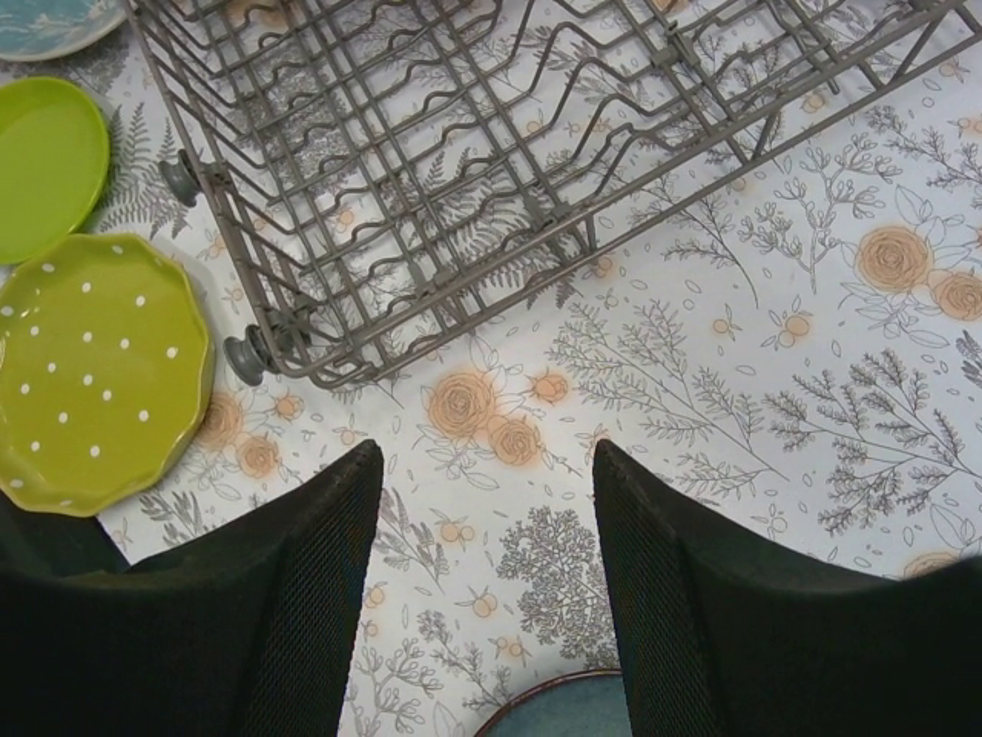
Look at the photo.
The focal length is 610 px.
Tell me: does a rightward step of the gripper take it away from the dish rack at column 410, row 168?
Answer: yes
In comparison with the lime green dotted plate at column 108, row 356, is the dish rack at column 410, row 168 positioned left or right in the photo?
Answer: right
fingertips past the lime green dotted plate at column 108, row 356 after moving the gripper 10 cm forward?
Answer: no
